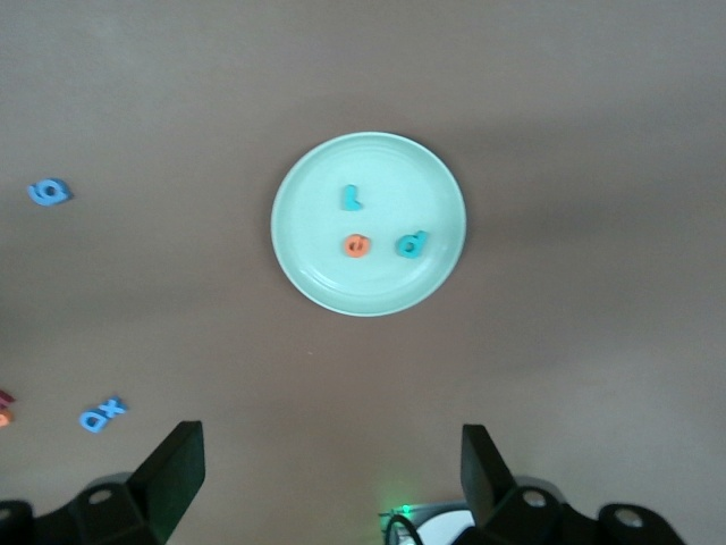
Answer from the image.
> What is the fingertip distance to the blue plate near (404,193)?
roughly 33.3 cm
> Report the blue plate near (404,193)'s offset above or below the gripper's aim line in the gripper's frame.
up 10.9 cm
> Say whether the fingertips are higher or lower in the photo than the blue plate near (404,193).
lower
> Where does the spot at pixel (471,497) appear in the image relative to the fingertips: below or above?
below
